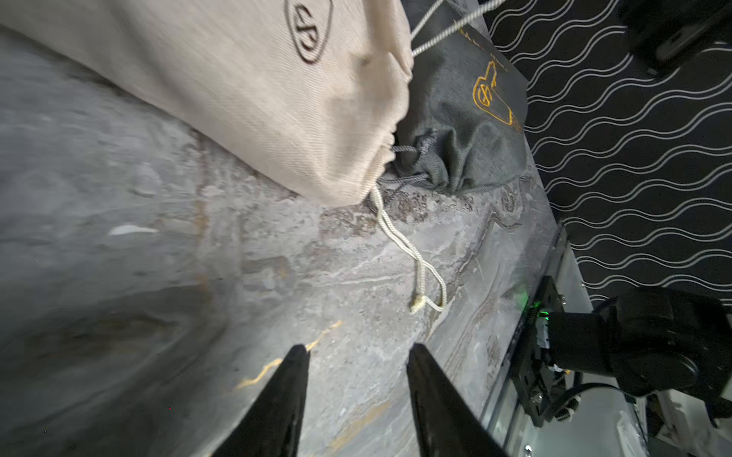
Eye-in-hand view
In this image, is pixel (x=148, y=426) over 0.2 m away from the camera?
(A) Yes (B) No
Answer: B
Where along the depth axis is pixel (x=184, y=147), counting from the camera?
(A) 0.073 m (B) 0.125 m (C) 0.043 m (D) 0.212 m
Answer: B
If you measured straight from pixel (x=490, y=412) to pixel (x=472, y=84) with a ruler, what would you get?
(A) 0.066 m (B) 0.136 m (C) 0.281 m
Answer: C
how far away is pixel (x=419, y=119) from the camera in this shot
(A) 0.184 m (B) 0.365 m
Answer: A
Which is nearest the camera out of pixel (x=183, y=107) and pixel (x=490, y=412)?
(A) pixel (x=183, y=107) (B) pixel (x=490, y=412)
Answer: A
pixel (x=159, y=185) vs pixel (x=472, y=84), which is further away
(A) pixel (x=472, y=84) (B) pixel (x=159, y=185)
Answer: A
